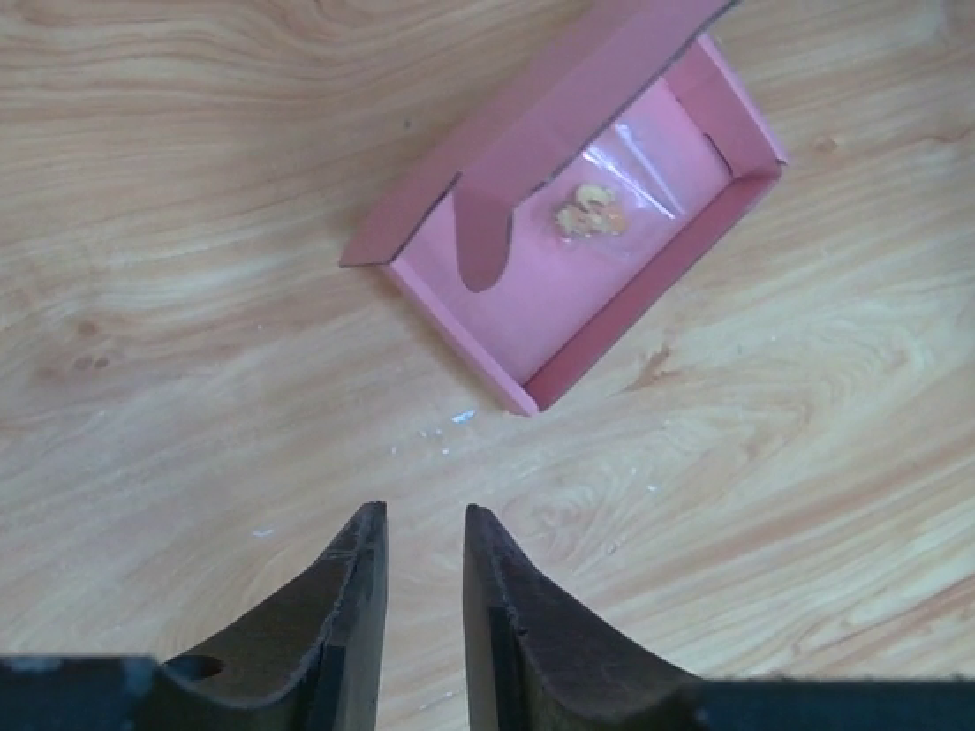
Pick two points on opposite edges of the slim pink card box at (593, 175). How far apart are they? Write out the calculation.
Real size ≈ 13.6 cm
Edge pixels: (440, 329), (718, 51)
Apparent size = √((718 - 440)² + (329 - 51)²) = 393 px
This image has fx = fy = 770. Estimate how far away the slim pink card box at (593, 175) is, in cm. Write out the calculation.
Depth = focal length · real size / apparent size = 770 · 13.6 / 393 = 26.6 cm
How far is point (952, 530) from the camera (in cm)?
32.0
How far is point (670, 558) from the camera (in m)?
0.291
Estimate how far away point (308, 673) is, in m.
0.071
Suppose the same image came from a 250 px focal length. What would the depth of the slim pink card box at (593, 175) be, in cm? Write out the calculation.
Depth = focal length · real size / apparent size = 250 · 13.6 / 393 = 8.7 cm
